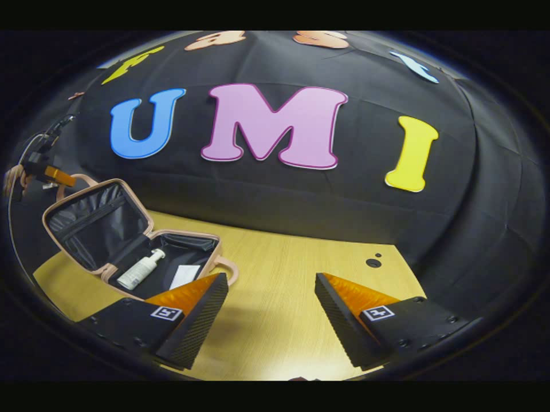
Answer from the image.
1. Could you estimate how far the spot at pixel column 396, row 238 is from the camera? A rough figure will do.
It's 517 millimeters away.
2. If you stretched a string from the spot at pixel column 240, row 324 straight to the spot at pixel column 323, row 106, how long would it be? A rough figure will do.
564 millimeters or so.
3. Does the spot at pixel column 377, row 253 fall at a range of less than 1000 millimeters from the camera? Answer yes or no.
yes
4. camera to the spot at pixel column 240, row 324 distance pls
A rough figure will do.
The depth is 252 millimeters.
